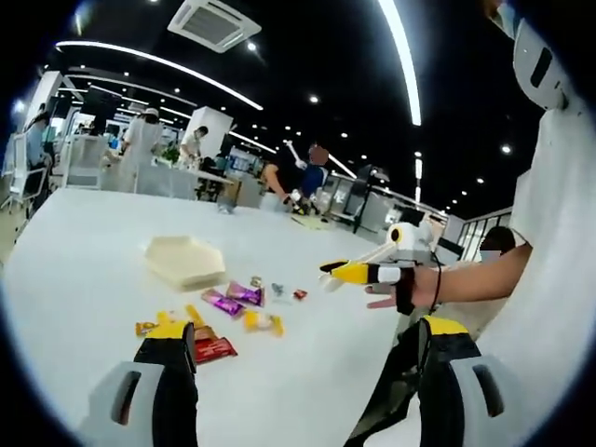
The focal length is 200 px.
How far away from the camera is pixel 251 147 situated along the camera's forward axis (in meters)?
5.838

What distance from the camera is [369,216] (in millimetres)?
5902

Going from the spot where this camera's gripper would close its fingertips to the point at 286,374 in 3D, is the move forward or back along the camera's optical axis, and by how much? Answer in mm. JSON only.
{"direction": "forward", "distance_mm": 113}

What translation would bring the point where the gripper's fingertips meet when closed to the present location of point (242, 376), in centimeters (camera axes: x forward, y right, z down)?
(8.4, -8.1, 15.2)

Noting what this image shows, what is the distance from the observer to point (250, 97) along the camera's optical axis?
3660mm

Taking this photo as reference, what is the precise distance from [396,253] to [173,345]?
1.044 ft

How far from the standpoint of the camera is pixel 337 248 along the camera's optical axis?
3.792ft

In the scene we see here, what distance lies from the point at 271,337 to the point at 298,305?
5.53 inches

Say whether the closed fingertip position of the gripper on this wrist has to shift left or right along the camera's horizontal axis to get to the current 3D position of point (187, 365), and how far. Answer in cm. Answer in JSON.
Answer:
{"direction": "left", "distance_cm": 4.7}

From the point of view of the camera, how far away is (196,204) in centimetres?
99.8

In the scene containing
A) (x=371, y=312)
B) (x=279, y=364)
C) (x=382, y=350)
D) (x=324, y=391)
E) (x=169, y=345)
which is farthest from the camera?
(x=371, y=312)

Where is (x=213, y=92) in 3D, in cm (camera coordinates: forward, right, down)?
(374.4, -227.5, -352.6)

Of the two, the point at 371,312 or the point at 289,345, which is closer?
the point at 289,345

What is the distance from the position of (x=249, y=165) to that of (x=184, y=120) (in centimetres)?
292.7

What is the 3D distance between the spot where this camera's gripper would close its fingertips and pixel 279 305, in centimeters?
32.0

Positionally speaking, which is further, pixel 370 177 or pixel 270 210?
pixel 370 177

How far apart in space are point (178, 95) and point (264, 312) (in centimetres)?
631.5

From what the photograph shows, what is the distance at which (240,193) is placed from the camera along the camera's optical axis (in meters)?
4.862

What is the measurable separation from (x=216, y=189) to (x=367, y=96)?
3559mm

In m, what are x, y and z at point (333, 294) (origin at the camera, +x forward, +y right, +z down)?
(0.557, 0.092, 0.190)

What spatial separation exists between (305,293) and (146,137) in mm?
2154

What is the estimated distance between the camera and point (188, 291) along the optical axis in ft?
1.105

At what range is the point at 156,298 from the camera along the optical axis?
0.271 m

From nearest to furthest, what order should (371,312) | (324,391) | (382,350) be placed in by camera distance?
(324,391) < (382,350) < (371,312)

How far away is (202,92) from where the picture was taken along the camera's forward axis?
3.744 m

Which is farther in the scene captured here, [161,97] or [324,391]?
[161,97]

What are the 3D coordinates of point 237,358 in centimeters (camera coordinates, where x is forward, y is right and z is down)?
(23.9, -9.7, 19.1)
